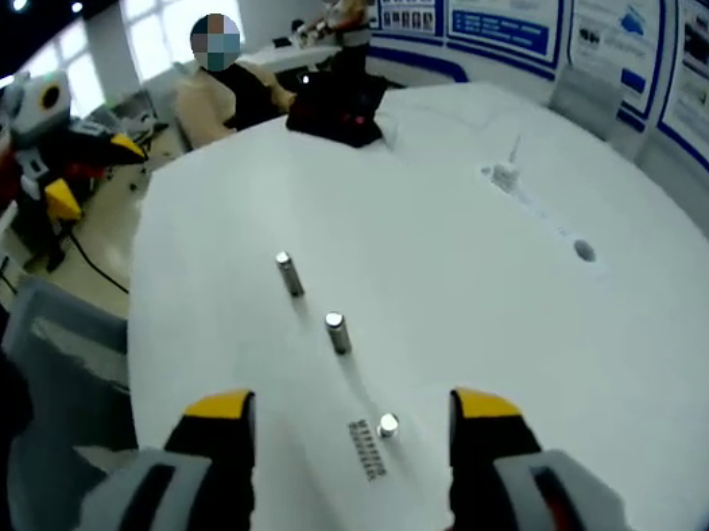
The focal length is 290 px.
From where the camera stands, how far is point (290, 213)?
0.38 meters

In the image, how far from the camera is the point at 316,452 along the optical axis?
19.4cm

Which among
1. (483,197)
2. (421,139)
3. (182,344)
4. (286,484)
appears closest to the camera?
(286,484)

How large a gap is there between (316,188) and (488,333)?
1.032 feet

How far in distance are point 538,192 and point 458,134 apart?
0.22 metres

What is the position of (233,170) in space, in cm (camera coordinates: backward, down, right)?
(-48.8, -18.2, -23.2)

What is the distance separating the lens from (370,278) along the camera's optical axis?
304 mm

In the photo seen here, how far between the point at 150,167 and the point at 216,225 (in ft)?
9.81

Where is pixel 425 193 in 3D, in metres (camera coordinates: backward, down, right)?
(-0.392, -0.104, 0.103)

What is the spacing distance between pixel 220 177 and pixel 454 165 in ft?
1.41

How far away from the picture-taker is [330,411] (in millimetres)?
217

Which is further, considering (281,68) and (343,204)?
(281,68)

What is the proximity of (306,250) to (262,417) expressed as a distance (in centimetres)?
19.7

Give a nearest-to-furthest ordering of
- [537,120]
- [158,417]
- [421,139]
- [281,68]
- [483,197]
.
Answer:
[158,417]
[483,197]
[421,139]
[537,120]
[281,68]

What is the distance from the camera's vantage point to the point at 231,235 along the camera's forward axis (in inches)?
14.49

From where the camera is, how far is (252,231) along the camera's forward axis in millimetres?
369

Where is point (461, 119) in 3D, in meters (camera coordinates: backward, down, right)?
(-0.575, -0.347, 0.256)

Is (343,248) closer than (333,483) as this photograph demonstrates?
No

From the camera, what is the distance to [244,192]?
43.5 cm

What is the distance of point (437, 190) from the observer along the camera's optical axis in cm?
39.5

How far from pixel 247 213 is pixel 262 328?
0.20 metres

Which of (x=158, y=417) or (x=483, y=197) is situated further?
(x=483, y=197)

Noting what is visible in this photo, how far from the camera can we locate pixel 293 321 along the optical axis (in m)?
0.28
